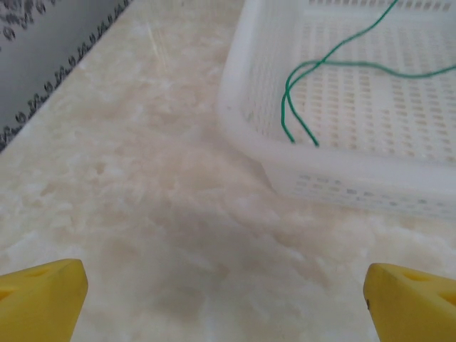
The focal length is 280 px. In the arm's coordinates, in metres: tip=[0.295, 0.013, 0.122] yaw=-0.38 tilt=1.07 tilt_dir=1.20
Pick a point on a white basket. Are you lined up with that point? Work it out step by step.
White basket: at (383, 127)
Spot straight below the gripper: (228, 321)
Error right in the image ≈ 0.143 m
Error up in the image ≈ 0.156 m
Image right, in the arm's axes = (cos(yaw), sin(yaw)) = (cos(-0.38), sin(-0.38)) = (0.929, -0.371)
Image up, in the arm's axes = (-sin(yaw), cos(yaw)) = (0.371, 0.929)
Move = error right * image right + error up * image up = 0.143 * (0.929, -0.371) + 0.156 * (0.371, 0.929) = (0.191, 0.092) m
Target = tip + move = (0.295, 0.013) + (0.191, 0.092) = (0.486, 0.105) m
Distance to move = sqrt(0.191^2 + 0.092^2) = 0.212 m
Lined up (within 0.02 m)? 0.212 >= 0.02, so no
